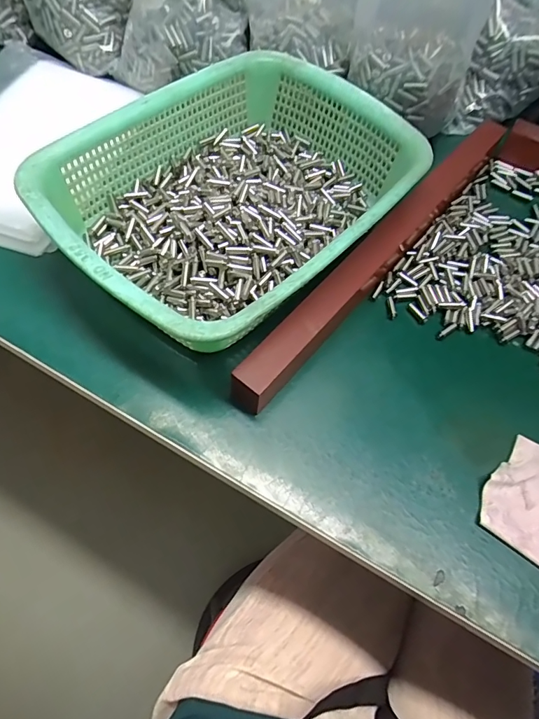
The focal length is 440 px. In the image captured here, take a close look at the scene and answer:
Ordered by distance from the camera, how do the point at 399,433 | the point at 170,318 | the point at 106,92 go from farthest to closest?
the point at 106,92
the point at 399,433
the point at 170,318

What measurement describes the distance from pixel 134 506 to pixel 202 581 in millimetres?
231

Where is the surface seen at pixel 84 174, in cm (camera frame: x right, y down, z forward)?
(-15.1, -15.1, 35.5)

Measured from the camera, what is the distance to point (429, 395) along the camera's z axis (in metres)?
0.347

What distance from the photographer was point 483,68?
46.2cm

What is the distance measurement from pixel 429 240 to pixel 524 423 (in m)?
0.182

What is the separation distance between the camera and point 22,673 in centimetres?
89.4

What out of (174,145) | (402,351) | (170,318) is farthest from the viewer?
(174,145)

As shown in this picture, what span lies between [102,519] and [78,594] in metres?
0.160

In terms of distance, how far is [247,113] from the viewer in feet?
1.461

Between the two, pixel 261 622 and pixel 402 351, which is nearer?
pixel 402 351

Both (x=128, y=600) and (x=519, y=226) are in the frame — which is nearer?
(x=519, y=226)

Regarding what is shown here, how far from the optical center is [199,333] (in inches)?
10.43

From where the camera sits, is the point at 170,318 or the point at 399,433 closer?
the point at 170,318

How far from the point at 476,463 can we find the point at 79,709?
1011mm

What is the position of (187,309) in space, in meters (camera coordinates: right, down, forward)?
(-0.063, -0.039, 0.337)

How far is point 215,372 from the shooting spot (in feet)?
1.119

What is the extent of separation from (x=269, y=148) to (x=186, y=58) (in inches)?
4.72

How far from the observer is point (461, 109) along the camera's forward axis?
492 millimetres

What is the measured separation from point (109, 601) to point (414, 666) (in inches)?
30.46

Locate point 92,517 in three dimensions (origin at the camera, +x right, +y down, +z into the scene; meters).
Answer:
(-0.411, 0.368, 1.015)

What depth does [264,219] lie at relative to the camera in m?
0.348

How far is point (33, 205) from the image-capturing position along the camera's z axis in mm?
296
